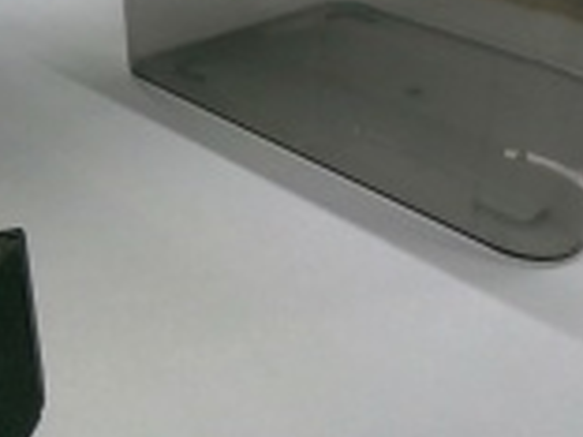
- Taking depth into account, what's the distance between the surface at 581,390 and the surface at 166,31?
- 22.2 centimeters
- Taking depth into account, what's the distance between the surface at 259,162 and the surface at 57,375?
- 12.4 centimeters
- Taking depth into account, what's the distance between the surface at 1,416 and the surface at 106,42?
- 34.6 centimeters
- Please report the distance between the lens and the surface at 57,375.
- 21.6 centimeters
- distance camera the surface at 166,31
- 34.4 centimeters
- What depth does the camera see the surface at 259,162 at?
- 31.2 centimeters
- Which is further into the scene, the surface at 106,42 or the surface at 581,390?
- the surface at 106,42
